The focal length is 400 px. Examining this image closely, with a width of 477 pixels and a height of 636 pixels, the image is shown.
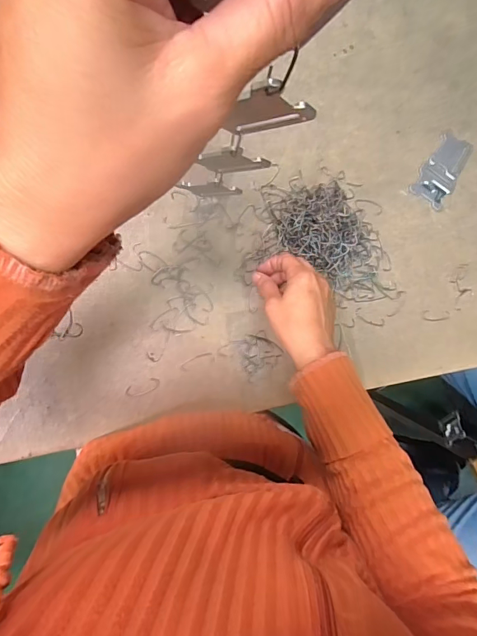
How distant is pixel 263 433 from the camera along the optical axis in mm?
416

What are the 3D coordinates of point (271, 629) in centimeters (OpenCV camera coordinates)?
(1.4, 13.2, 17.8)

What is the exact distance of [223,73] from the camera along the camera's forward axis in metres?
0.099

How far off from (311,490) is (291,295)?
172 mm

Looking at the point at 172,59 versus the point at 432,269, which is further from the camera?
the point at 432,269

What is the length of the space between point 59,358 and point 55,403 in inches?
1.98

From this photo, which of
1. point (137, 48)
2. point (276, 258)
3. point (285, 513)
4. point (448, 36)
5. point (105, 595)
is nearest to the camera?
point (137, 48)

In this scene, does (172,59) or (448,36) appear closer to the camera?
(172,59)

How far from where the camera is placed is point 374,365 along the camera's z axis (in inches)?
19.80

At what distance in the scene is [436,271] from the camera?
50.5cm

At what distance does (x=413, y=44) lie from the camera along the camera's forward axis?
1.554ft

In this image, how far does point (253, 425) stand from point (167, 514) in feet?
0.661

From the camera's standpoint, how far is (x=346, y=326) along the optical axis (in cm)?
49.5

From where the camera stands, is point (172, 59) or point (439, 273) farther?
point (439, 273)

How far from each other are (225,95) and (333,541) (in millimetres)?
292

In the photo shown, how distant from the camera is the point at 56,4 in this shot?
8.0cm

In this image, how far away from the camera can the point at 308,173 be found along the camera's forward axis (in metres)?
0.472

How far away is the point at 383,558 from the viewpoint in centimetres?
31.2

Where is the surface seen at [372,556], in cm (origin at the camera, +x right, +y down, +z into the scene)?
(10.4, 18.4, 32.0)

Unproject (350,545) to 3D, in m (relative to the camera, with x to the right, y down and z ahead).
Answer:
(0.087, 0.177, 0.322)

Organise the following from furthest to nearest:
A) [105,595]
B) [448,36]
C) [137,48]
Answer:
[448,36], [105,595], [137,48]

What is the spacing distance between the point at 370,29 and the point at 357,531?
53.6 cm

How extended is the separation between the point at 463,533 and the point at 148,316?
666 mm
